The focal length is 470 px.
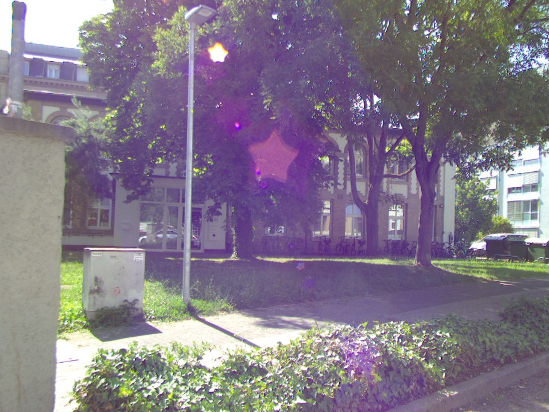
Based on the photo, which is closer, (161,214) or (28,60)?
(28,60)

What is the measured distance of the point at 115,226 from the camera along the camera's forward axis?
76.8 feet

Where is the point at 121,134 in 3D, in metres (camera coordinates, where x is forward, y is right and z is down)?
(18.67, -6.03, -2.72)

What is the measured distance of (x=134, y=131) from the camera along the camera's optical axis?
69.8 ft

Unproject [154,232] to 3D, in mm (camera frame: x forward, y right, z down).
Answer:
(25715, -6521, 1422)

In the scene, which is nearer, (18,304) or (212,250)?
(18,304)

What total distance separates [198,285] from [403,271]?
23.2ft

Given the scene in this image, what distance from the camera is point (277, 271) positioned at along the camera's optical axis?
43.0 feet

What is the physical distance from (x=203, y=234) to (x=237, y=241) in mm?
5478

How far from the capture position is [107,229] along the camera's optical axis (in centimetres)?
2525

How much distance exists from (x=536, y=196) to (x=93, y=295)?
182 ft

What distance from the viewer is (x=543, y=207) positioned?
51.2 meters

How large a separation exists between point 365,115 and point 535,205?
178 feet

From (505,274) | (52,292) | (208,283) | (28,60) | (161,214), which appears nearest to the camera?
(28,60)

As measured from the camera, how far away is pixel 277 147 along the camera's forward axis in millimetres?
11486

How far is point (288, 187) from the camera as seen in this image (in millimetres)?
13892

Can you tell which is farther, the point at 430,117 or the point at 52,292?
the point at 430,117

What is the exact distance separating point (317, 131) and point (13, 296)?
1228 centimetres

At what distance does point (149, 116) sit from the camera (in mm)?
16833

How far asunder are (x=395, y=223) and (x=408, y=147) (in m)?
17.4

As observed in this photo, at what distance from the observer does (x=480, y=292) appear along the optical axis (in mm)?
10440

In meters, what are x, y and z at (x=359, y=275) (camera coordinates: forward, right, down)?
(12.93, 2.34, 1.83)

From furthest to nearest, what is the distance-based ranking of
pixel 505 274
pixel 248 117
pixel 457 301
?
pixel 505 274, pixel 248 117, pixel 457 301
